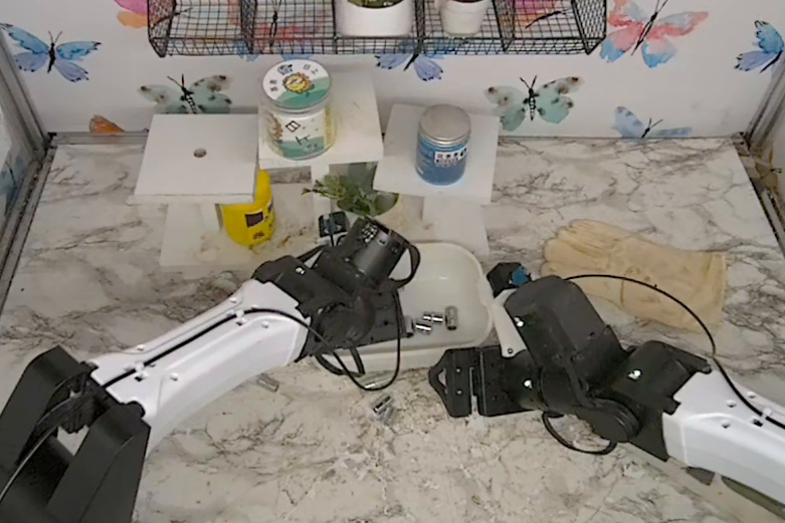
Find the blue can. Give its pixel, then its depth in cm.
(441, 137), 90.6 cm
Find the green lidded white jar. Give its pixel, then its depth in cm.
(297, 92), 84.1 cm
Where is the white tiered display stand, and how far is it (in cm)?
(189, 167), 99.2 cm
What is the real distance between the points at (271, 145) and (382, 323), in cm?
25.2
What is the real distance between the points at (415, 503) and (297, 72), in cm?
51.3
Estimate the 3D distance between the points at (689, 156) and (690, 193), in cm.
7.6
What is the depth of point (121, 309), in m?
1.036
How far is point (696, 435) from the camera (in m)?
0.550
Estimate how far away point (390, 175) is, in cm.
97.9
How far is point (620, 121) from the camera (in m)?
1.246
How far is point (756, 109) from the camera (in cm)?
122.5
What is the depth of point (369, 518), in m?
0.861
